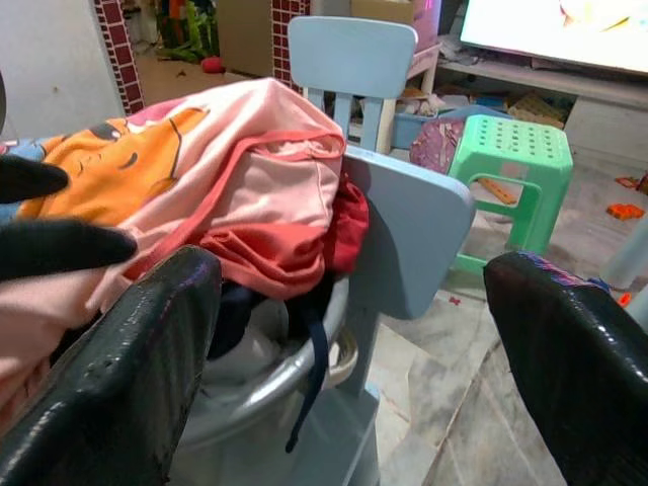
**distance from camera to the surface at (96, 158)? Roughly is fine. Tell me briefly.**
About 34 centimetres from the camera.

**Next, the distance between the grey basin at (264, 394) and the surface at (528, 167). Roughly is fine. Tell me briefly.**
Roughly 89 centimetres.

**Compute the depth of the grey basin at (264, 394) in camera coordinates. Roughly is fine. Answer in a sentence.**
The depth is 28 centimetres.

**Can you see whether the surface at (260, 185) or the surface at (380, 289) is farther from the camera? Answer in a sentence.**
The surface at (380, 289) is farther.

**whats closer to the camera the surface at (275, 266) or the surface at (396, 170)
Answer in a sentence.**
Pretty sure it's the surface at (275, 266).

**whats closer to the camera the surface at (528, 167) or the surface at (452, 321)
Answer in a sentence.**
The surface at (528, 167) is closest.

